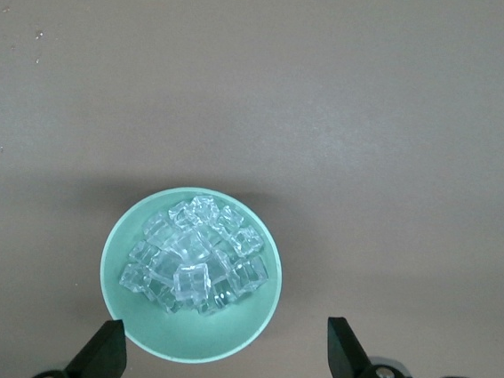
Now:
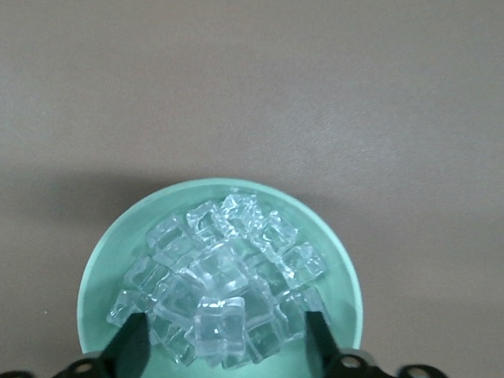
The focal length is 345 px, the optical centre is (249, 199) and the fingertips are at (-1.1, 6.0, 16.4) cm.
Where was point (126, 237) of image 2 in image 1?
[129, 228]
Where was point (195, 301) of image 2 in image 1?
[176, 269]
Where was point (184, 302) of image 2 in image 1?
[169, 270]
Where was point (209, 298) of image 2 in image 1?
[184, 264]
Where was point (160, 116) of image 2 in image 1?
[147, 144]
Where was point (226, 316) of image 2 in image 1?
[195, 274]
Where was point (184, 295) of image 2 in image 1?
[169, 265]
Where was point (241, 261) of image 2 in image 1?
[206, 241]
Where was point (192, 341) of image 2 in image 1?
[175, 294]
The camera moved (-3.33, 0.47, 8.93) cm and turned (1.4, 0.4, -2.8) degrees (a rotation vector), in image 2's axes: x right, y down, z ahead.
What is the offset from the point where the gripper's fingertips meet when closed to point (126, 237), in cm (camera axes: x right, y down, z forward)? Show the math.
Same point in image 1: (129, 228)
Lens distortion: small
With the camera's turn undone = (129, 228) rotated by (-1.4, -0.4, 2.8) degrees = (125, 231)
Parallax in y = 231 - 237 = -6 px, too small to triangulate
Estimated depth ~ 17.3 cm
Right of the camera = (x - centre x) * depth / focal length = (126 - 249) * 17.3 / 345 = -6.2 cm
Down from the camera = (y - centre y) * depth / focal length = (237 - 199) * 17.3 / 345 = 1.9 cm
From the fingertips = (right, down, depth) - fingertips = (-6.2, 1.9, 17.3) - (-1.1, 6.0, 16.4) = (-5.1, -4.1, 0.9) cm
Between the fingers? no
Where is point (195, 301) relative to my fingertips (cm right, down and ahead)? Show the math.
Same point in image 1: (176, 269)
Lens distortion: small
With the camera's turn undone = (176, 269) rotated by (-1.4, -0.4, 2.8) degrees = (170, 274)
Parallax in y = 274 - 301 = -27 px
Pixels from centre = 274 - 199 = 75 px
Depth = (focal length * move down - pixels from centre * move ahead) / parallax = (345 * 0.47 - 75 * 8.93) / (-27) = (162.15 - 669.75) / (-27) = -507.6 / (-27) = 18.8 cm
Right of the camera = (x - centre x) * depth / focal length = (195 - 249) * 18.8 / 345 = -2.9 cm
Down from the camera = (y - centre y) * depth / focal length = (301 - 199) * 18.8 / 345 = 5.6 cm
From the fingertips = (right, down, depth) - fingertips = (-2.9, 5.6, 18.8) - (-1.1, 6.0, 16.4) = (-1.8, -0.4, 2.4) cm
Between the fingers? no
